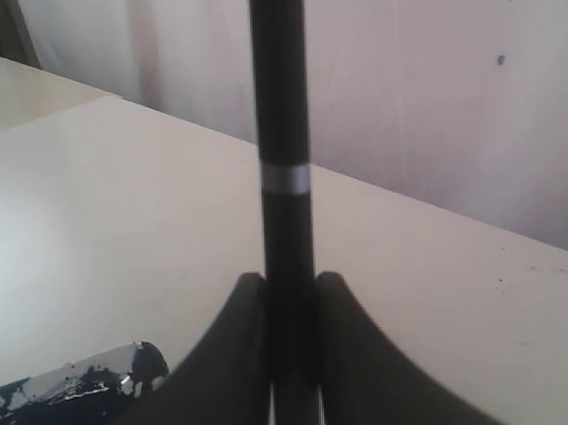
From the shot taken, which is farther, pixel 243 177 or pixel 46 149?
pixel 46 149

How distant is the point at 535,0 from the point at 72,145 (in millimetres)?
758

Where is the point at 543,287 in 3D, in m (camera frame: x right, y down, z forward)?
(0.227, 0.065, 0.467)

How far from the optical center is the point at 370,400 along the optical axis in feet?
0.233

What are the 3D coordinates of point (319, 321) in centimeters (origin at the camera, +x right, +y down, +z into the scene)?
(0.7, 2.1, 10.4)

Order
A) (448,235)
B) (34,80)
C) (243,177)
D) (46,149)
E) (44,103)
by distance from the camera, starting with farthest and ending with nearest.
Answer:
(34,80) > (44,103) > (46,149) > (243,177) > (448,235)

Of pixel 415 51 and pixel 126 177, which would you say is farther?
pixel 126 177

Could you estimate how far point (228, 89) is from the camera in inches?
38.65

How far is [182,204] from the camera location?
67.7 centimetres

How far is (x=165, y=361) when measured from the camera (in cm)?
43.9

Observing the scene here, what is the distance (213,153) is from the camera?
0.820 meters

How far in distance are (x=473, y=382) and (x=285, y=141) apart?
0.351 meters

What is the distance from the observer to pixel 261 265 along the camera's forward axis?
542 millimetres

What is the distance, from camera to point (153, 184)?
2.434 ft

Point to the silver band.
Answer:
(286, 178)

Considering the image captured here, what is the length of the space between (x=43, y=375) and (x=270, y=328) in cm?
36.9

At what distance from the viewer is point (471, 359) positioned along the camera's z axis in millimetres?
406

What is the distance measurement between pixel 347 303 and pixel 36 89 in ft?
4.710
